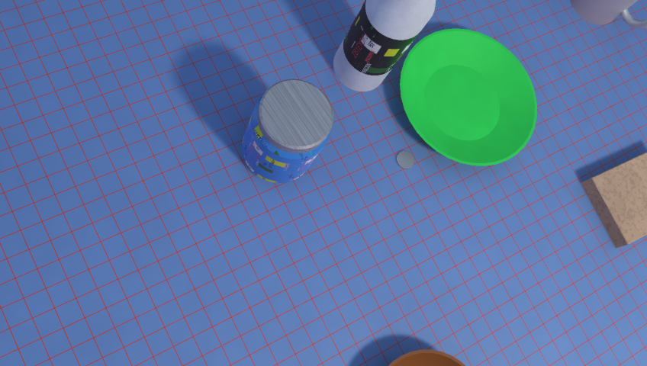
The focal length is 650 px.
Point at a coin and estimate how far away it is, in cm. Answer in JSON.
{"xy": [405, 159], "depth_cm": 69.3}
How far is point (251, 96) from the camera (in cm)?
67.3
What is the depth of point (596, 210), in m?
0.735
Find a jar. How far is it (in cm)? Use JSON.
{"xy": [287, 130], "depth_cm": 56.2}
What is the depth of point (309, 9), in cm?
72.0
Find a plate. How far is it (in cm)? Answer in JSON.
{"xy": [468, 97], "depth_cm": 73.4}
